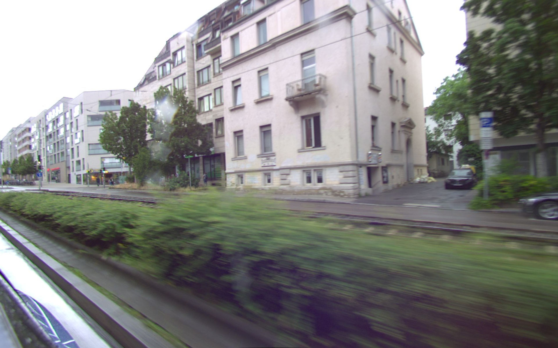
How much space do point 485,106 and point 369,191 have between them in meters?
7.75

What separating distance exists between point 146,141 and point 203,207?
27.6 meters

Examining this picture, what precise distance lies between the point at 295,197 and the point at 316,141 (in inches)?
249

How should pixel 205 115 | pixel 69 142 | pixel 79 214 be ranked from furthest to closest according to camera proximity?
pixel 69 142, pixel 205 115, pixel 79 214

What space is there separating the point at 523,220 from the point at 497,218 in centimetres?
73

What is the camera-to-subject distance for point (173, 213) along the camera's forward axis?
1289cm

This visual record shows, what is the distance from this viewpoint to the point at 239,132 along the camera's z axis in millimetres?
24455

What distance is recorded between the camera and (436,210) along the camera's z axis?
13147 mm

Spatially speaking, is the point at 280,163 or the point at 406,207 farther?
the point at 280,163

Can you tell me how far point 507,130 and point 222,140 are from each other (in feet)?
76.4

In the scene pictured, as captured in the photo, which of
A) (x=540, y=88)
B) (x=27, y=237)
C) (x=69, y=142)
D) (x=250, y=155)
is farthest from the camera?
(x=69, y=142)

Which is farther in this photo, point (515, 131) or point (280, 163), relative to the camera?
point (280, 163)

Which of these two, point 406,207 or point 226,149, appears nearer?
point 406,207

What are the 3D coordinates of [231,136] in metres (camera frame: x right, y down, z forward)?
(-3.77, -3.08, 25.17)

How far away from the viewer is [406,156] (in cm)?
2523

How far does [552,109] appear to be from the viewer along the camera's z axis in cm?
1095

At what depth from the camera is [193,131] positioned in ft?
96.3

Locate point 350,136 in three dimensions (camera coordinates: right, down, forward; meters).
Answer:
(4.65, -2.20, 17.83)

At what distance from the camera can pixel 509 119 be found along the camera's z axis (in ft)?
44.2

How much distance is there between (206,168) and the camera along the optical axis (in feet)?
112

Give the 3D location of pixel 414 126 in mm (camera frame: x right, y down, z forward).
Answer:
(12984, -4236, 26901)

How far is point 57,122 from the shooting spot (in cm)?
7457

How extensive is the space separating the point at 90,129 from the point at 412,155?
60.6 meters
